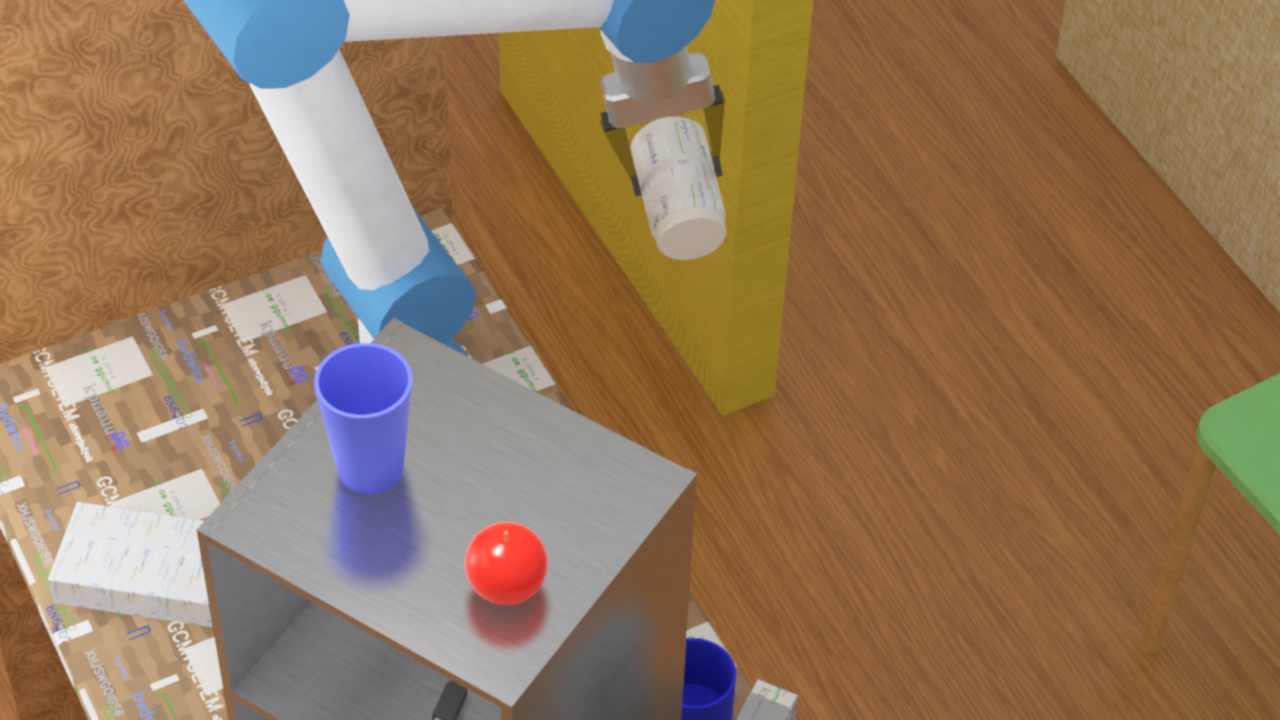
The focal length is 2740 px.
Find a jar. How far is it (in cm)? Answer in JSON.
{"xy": [679, 188], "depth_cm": 271.3}
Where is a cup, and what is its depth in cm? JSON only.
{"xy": [366, 413], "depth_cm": 212.4}
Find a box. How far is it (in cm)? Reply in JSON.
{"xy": [131, 565], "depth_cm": 256.3}
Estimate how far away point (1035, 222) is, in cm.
411.6
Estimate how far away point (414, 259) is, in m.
2.55
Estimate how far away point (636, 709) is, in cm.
227.5
